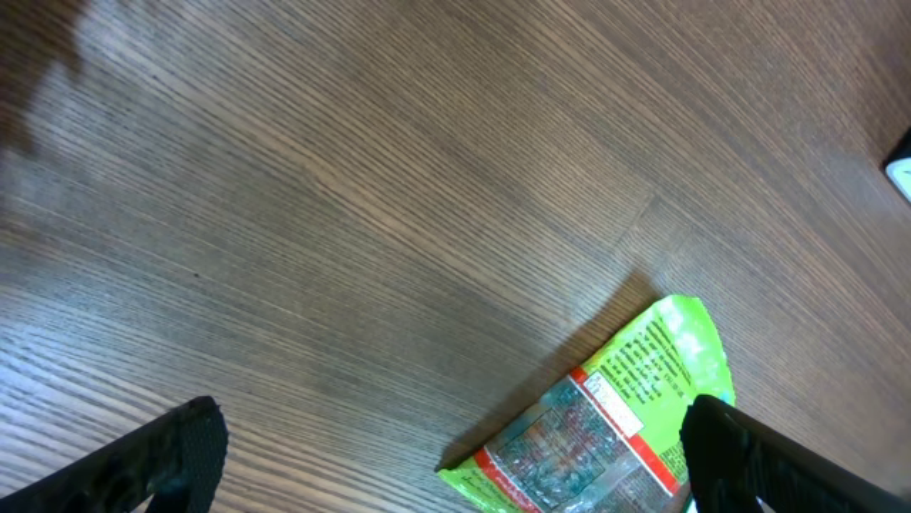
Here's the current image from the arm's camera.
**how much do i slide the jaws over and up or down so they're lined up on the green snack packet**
7.7 cm right / 15.3 cm down

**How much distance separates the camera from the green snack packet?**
about 27.3 cm

